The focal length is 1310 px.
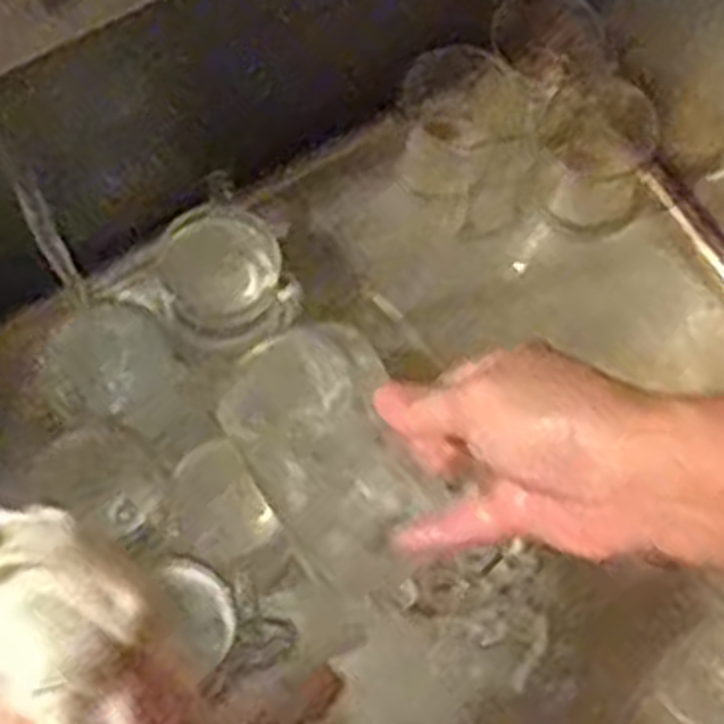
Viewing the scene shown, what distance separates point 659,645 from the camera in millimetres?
769

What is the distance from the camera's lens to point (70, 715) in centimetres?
42.4

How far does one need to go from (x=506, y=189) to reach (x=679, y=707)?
0.333m

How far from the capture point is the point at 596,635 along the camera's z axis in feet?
2.547

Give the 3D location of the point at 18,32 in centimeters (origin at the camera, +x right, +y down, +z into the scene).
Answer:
(-17.1, -16.4, 64.2)

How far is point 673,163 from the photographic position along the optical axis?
2.800 feet

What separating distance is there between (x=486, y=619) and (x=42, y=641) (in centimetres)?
40.5

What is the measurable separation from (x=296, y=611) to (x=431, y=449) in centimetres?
29.8

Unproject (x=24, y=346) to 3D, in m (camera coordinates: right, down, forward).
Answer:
(-0.207, -0.010, 0.804)

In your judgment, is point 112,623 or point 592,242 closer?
point 112,623

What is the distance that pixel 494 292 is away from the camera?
0.851m

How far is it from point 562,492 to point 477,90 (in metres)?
0.455

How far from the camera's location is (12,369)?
2.622 feet

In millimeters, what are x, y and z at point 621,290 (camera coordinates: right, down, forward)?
(170, -47, 860)

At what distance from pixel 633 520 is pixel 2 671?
21.2 centimetres

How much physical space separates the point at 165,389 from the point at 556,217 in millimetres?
285

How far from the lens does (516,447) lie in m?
0.463

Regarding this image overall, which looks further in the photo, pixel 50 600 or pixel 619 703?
pixel 619 703

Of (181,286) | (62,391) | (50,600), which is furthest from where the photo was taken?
(181,286)

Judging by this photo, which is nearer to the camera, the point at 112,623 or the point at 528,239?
the point at 112,623

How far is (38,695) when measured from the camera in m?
0.422

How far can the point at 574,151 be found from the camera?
88.9 cm

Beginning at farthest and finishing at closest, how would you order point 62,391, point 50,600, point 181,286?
1. point 181,286
2. point 62,391
3. point 50,600
